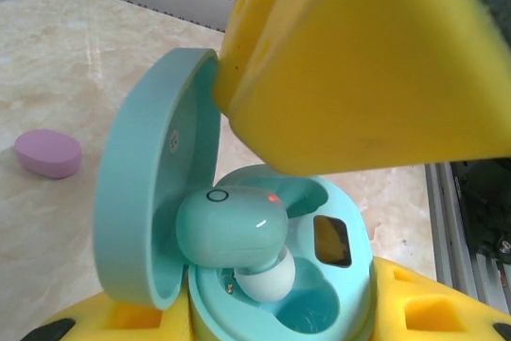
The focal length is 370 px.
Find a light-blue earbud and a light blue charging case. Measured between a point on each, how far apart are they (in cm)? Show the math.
Light-blue earbud: pixel (230, 225), depth ≈ 7.3 cm
Light blue charging case: pixel (328, 233), depth ≈ 9.0 cm
Offset across the image ≈ 2.2 cm
Depth offset = 9.0 - 7.3 = 1.7 cm
Distance = √(offset across the image² + depth offset²) = √(2.2² + 1.7²) = 2.8 cm
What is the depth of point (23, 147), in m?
0.34
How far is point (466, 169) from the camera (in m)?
0.49
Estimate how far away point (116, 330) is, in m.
0.07
